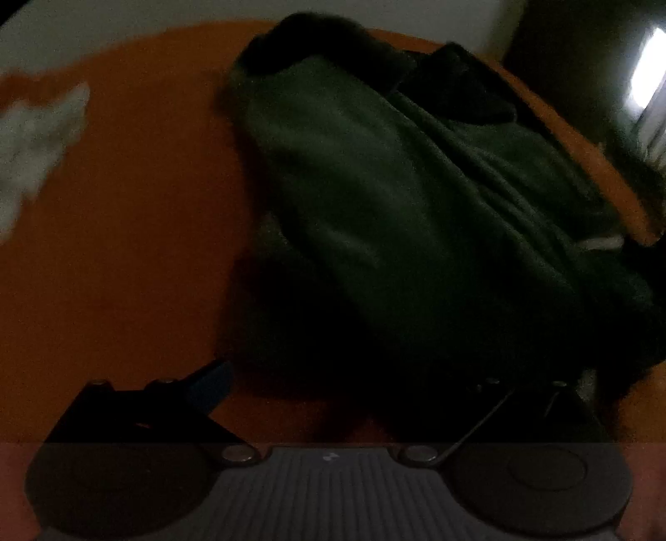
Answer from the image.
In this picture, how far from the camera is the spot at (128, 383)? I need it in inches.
About 6.9 in.

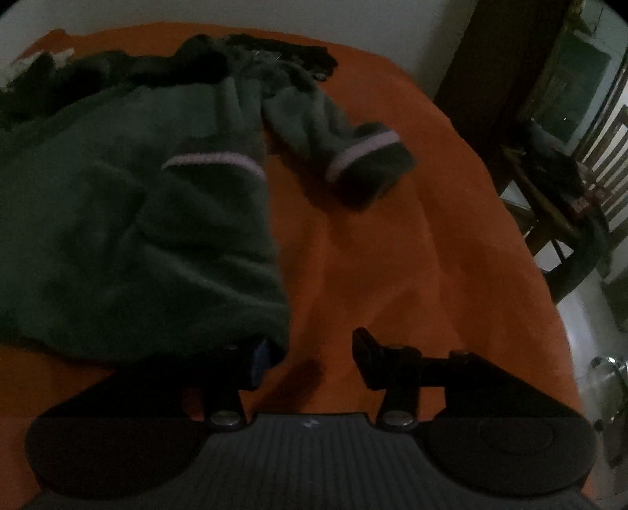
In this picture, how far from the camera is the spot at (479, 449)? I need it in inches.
About 1.8 in.

